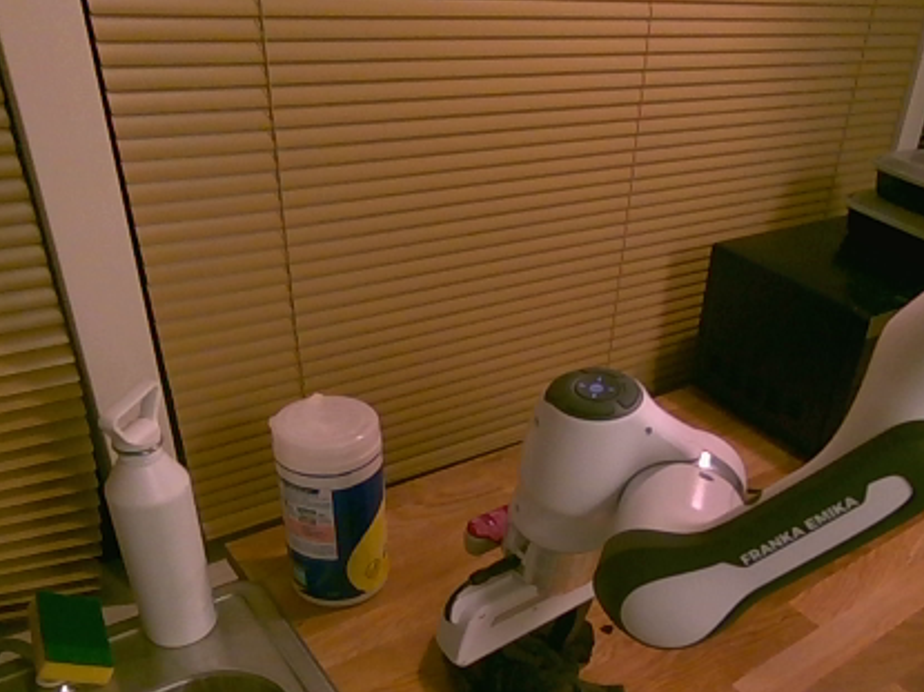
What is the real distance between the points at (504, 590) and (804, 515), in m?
0.271
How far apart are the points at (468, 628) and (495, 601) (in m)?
0.031
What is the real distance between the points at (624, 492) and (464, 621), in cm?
16.8
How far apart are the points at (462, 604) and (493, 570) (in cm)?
3.6
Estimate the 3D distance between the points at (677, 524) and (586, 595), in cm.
23.5
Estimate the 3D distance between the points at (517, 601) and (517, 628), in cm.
4.1
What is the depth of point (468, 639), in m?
0.721
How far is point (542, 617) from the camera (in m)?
0.782
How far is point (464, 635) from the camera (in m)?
0.717
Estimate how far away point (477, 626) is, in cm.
71.5
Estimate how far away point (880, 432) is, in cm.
53.1
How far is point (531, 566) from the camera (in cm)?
71.5
